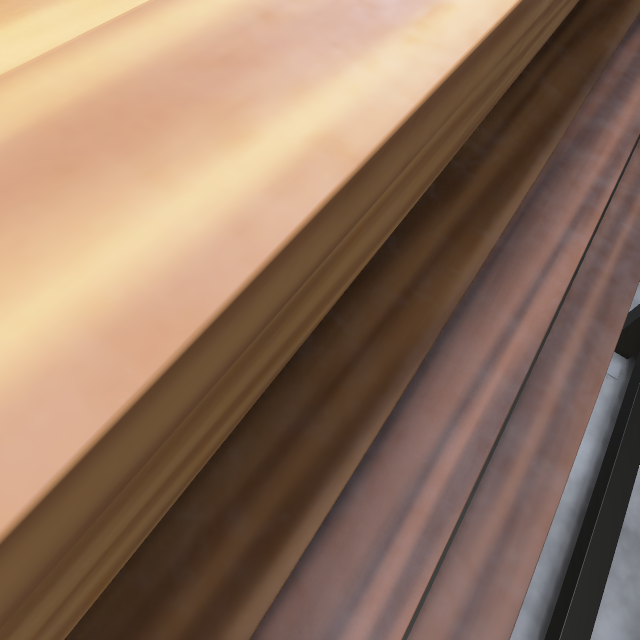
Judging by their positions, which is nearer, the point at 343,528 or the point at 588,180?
the point at 343,528

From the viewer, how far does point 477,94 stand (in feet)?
1.786

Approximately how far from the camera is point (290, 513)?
1.455 feet

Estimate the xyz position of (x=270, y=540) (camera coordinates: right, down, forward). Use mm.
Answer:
(-40, 177, 430)

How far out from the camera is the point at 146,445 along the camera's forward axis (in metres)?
0.134

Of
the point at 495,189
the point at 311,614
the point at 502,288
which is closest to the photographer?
the point at 311,614

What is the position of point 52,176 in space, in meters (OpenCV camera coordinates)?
(-0.069, -0.037, 0.139)

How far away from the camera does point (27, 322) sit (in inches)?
4.59

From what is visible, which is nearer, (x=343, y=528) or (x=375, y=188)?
(x=375, y=188)

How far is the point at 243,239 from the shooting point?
0.455 feet

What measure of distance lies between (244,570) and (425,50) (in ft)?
1.240

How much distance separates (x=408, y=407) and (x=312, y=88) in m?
0.394

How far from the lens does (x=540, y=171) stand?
737mm

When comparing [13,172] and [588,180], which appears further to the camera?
[588,180]

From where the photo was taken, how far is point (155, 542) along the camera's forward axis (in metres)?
0.415

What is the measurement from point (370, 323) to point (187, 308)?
43.9 cm

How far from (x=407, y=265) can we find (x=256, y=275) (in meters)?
0.487

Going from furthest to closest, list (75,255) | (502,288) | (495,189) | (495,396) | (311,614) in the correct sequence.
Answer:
(495,189), (502,288), (495,396), (311,614), (75,255)

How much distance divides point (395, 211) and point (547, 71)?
0.555 m

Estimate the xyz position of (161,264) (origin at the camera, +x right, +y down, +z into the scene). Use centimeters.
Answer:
(-3.8, -1.3, 13.0)

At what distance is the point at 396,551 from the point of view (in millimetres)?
452

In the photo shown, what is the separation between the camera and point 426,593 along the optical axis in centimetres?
49.5

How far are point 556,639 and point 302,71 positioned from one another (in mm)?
1057
